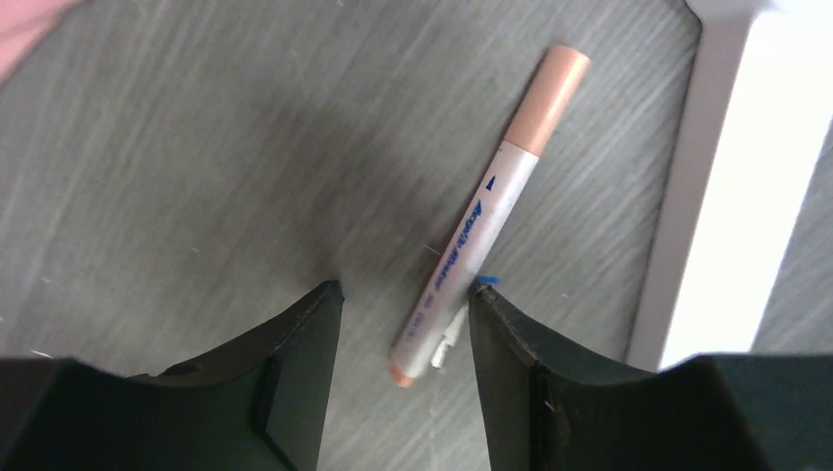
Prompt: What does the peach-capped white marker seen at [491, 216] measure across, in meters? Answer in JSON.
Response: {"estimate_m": 0.012}

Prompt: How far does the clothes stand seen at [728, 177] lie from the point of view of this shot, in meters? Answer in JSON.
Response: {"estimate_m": 0.120}

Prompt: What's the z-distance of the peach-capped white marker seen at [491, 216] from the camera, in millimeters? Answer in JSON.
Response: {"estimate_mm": 135}

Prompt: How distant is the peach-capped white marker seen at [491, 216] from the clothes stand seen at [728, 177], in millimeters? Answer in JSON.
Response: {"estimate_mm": 68}

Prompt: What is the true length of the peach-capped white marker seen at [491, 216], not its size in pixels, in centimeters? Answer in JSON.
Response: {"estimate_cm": 12.6}

